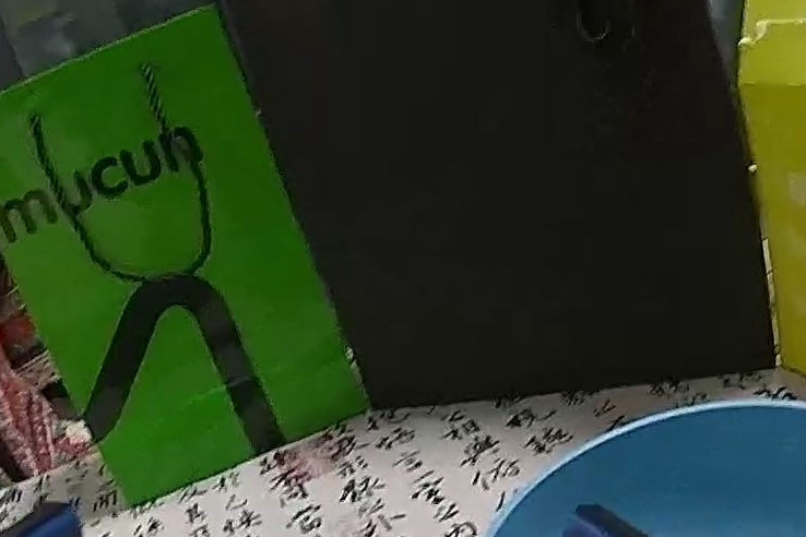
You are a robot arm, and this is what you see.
(1) Point to the larger bowl, then give the depth in centimeters.
Solution: (758, 484), 26.9 centimetres
(2) Range to the tall black paper bag at (496, 146)?
Solution: roughly 42.0 centimetres
(3) Estimate the bright green bag at (158, 254)'s real width, not how big it looks in the image.
Solution: roughly 17.3 centimetres
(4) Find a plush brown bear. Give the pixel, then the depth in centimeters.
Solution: not in this picture
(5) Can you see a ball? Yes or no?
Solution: no
